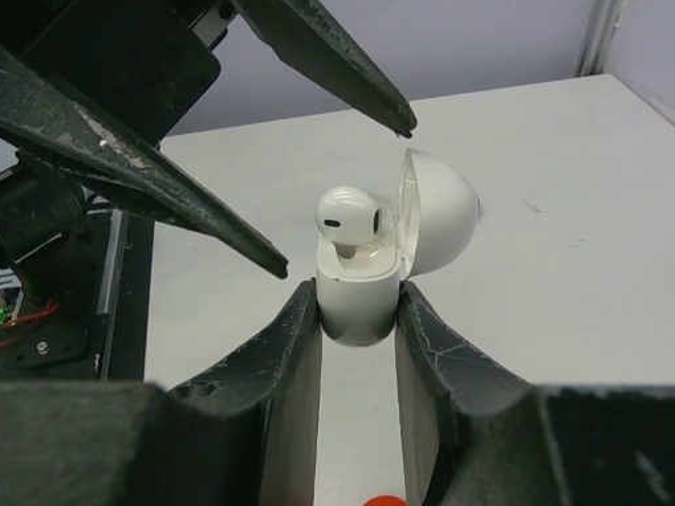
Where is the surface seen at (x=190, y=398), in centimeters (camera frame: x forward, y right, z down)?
(7.0, -1.9, 1.9)

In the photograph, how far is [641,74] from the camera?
73.5 cm

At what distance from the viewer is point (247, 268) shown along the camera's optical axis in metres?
0.55

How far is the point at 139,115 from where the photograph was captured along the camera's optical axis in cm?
16.6

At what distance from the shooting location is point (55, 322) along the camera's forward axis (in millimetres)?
499

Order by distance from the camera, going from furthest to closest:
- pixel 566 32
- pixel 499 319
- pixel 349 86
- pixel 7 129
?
1. pixel 566 32
2. pixel 499 319
3. pixel 349 86
4. pixel 7 129

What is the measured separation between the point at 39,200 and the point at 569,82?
72.9cm

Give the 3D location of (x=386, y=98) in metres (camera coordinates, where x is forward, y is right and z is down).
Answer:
(0.128, 0.012, -0.039)

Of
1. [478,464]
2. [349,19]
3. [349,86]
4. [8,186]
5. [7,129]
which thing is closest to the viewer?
[478,464]

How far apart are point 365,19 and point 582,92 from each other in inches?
13.63

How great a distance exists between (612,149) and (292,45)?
2.100 feet

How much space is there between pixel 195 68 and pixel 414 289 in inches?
4.05

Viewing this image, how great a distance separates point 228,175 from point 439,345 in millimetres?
596

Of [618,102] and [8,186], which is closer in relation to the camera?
[8,186]

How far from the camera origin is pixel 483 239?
0.56 meters

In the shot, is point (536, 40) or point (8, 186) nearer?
point (8, 186)

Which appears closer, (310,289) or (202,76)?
(310,289)

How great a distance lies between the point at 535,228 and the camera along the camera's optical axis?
1.844ft

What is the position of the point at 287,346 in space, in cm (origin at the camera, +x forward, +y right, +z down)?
(9.6, -0.9, 1.7)

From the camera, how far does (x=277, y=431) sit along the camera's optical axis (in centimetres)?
6.8

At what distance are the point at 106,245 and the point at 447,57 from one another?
552 millimetres

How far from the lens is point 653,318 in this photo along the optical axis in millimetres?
472

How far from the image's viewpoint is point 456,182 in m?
0.12
